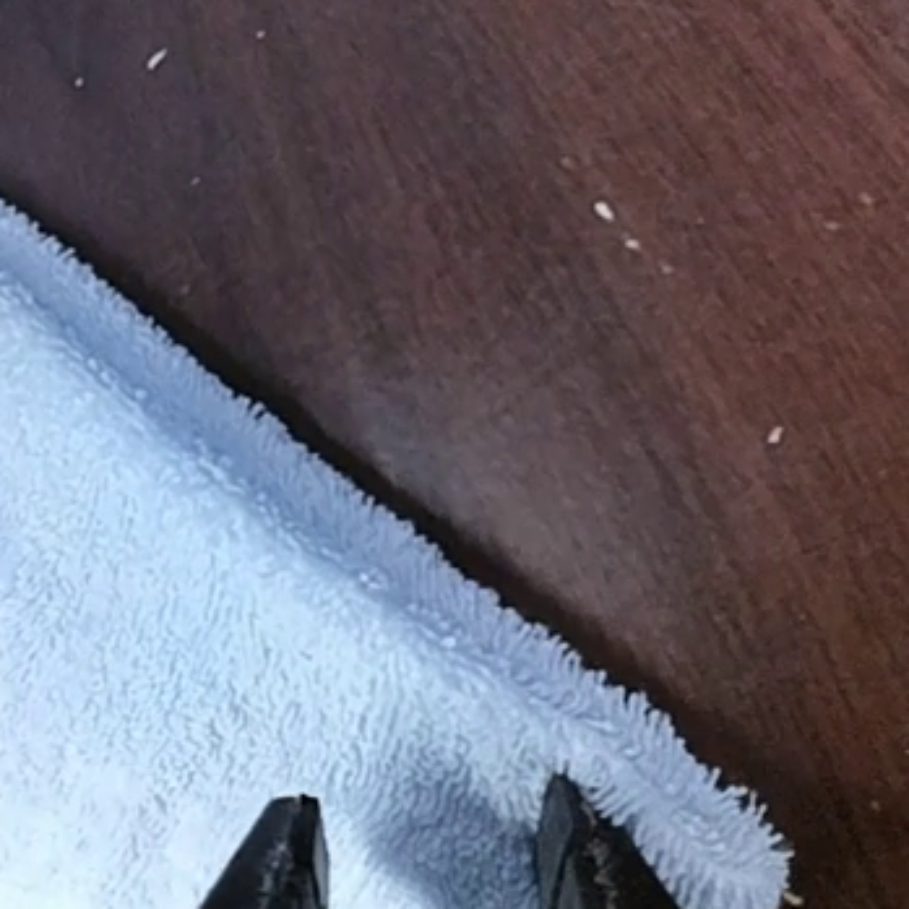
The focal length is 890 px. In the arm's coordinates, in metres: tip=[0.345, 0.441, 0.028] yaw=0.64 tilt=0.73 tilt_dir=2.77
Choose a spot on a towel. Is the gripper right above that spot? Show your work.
Towel: pixel (19, 605)
Where the gripper would land: (465, 817)
Gap right in the picture ~ -0.081 m
Gap up in the picture ~ 0.024 m
Picture right, in the arm's axes = (cos(yaw), sin(yaw)) = (cos(0.64), sin(0.64)) = (0.802, 0.597)
Picture up, in the arm's axes = (-sin(yaw), cos(yaw)) = (-0.597, 0.802)
Move = gap right * picture right + gap up * picture up = -0.081 * (0.802, 0.597) + 0.024 * (-0.597, 0.802) = (-0.079, -0.029) m
Target = tip + move = (0.345, 0.441) + (-0.079, -0.029) = (0.266, 0.412) m
Distance to move = sqrt((-0.079)**2 + (-0.029)**2) = 0.084 m
Lined up (within 0.02 m)? 0.084 >= 0.02, so no
